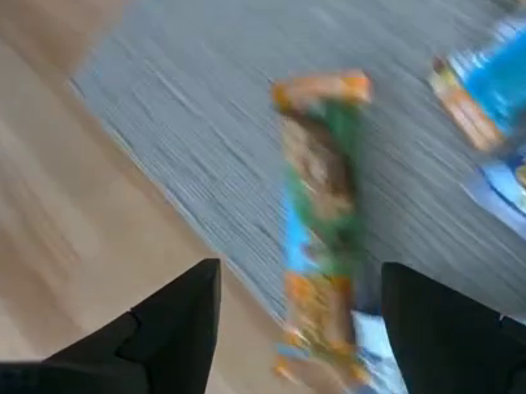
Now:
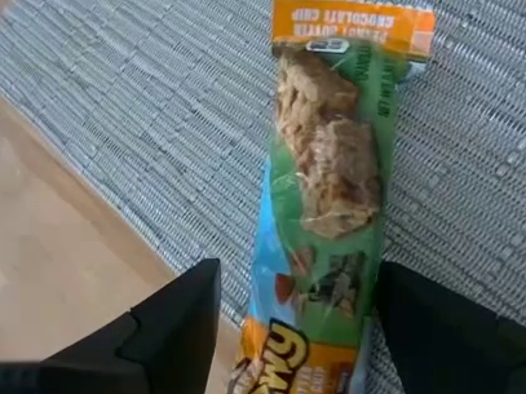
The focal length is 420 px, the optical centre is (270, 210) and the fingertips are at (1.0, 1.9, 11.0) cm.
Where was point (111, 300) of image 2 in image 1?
[172, 261]
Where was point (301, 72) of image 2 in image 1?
[296, 125]
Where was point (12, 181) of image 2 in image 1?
[103, 175]
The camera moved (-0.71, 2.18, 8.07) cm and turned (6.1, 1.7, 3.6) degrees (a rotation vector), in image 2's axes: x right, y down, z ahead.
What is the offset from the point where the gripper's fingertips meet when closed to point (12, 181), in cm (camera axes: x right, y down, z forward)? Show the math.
Same point in image 1: (103, 175)
Lens distortion: small
Corrected for the turn = (103, 175) rotated by (-6.1, -1.7, -3.6) degrees = (88, 231)
Parallax in x = 88 - 12 = 76 px
Pixels from centre = 88 - 270 = -182 px
Depth = (focal length × move right - pixels from centre × move ahead) / parallax = (420 × (-0.71) - (-182) × 8.07) / 76 = (-298.2 - (-1468.74)) / 76 = 1170.54 / 76 = 15.4 cm
Right of the camera = (x - centre x) × depth / focal length = (12 - 270) × 15.4 / 420 = -9.5 cm
Down from the camera = (y - centre y) × depth / focal length = (181 - 210) × 15.4 / 420 = -1.1 cm
Offset = (right, down, depth) - fingertips = (-9.5, -1.1, 15.4) - (1.0, 1.9, 11.0) = (-10.5, -3.0, 4.4) cm
Is that point where the fingertips would close? no
